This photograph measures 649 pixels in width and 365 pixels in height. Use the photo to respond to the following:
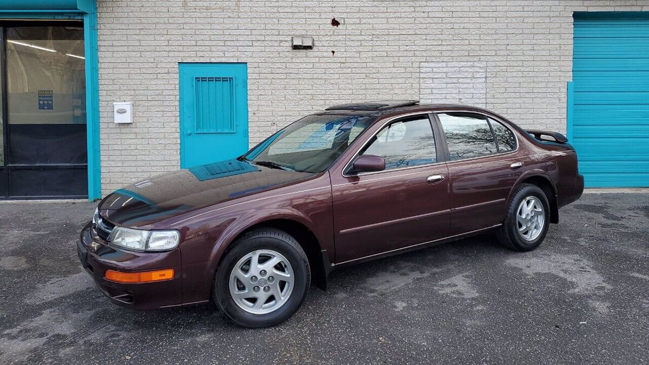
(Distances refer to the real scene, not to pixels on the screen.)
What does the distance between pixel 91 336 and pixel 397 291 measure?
92.0 inches

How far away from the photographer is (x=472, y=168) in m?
4.95

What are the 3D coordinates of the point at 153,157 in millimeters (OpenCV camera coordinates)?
(-2691, -401, 8586)

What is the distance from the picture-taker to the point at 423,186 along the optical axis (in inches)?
181

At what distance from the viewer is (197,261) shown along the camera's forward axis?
3523 millimetres

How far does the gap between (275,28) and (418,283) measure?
5.32 meters

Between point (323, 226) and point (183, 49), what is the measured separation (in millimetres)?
5502

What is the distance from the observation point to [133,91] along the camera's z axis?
851 cm

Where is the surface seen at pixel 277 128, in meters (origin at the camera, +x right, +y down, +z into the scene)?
(-0.74, -0.85, 8.65)

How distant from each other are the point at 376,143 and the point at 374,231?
735 millimetres

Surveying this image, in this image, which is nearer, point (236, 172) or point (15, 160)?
point (236, 172)

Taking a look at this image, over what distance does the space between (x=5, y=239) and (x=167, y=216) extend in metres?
3.79

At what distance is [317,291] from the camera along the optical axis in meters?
4.50

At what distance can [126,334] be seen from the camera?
373 cm

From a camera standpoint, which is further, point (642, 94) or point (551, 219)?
point (642, 94)

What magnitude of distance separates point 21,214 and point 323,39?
510 centimetres

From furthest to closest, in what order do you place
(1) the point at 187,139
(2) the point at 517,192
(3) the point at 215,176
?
(1) the point at 187,139, (2) the point at 517,192, (3) the point at 215,176

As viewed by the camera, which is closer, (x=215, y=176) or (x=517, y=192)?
(x=215, y=176)

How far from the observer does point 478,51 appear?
879 centimetres

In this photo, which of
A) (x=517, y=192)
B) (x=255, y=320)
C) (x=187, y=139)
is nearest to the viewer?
(x=255, y=320)

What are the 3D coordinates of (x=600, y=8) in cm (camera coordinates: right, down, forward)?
(446, -281, 880)

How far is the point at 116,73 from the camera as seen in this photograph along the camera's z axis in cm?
845

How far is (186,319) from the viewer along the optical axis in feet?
13.0
